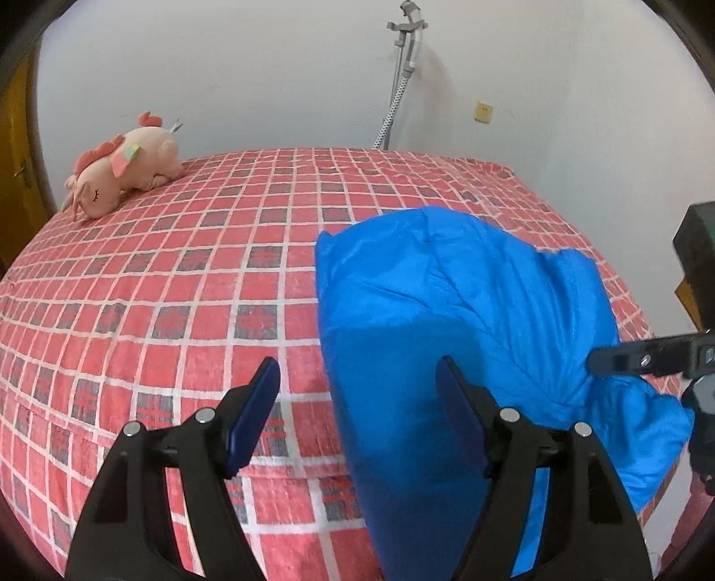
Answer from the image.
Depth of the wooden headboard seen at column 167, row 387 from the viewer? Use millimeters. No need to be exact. I don't see the wooden headboard anywhere in the frame.
How far does the camera sit from the spot at column 150, row 148? Use millimeters. No need to be exact. 398 mm
Give a pixel on the red checked bedspread, and its distance along the optical axis in millimeters. column 179, row 277, 274 mm
Estimate the distance from the camera to the spot at column 480, row 143. Use millimeters. No need to be exact. 1072 mm
